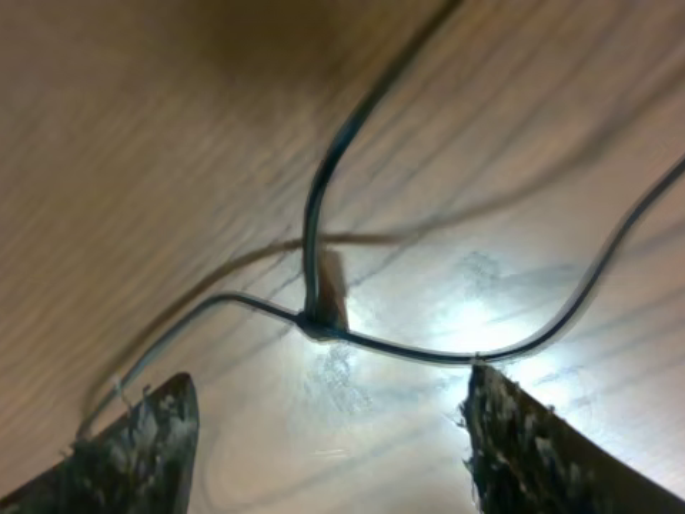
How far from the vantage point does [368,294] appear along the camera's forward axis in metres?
0.170

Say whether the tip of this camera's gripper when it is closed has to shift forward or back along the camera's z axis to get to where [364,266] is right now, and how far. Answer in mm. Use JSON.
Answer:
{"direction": "forward", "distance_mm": 71}

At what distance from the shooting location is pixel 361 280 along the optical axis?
169mm

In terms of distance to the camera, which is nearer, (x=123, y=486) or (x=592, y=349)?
(x=123, y=486)

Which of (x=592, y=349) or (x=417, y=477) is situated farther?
(x=417, y=477)

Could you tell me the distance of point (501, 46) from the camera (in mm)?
139

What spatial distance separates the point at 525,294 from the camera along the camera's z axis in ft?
0.553

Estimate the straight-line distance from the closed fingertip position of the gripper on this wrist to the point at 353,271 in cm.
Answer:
7.9

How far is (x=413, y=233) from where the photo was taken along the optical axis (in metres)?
0.161

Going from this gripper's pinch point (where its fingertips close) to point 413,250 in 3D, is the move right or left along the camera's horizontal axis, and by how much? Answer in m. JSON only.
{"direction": "right", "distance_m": 0.029}

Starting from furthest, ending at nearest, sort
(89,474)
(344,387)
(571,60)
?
(344,387), (571,60), (89,474)

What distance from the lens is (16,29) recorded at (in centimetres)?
14.0

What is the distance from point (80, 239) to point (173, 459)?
111 mm

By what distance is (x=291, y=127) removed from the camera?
0.149 metres

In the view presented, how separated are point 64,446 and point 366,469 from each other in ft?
0.449

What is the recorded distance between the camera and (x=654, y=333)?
172mm

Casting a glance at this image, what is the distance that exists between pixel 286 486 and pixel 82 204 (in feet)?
0.483

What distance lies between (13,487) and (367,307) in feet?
0.647

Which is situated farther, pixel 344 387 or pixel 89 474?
pixel 344 387

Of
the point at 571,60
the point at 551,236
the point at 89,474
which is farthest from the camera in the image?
the point at 551,236

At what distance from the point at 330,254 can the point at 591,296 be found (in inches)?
3.70

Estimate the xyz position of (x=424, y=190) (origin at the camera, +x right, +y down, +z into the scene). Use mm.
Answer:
(27, -22, 156)

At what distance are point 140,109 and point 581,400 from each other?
0.637 ft

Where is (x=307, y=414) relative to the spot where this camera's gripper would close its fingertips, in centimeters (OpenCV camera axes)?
(-1.0, 3.1, 9.7)

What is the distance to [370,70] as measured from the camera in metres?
0.142

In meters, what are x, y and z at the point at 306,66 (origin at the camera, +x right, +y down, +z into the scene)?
(-0.011, -0.059, 0.142)

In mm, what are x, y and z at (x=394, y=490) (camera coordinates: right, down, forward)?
(23, 103, 206)
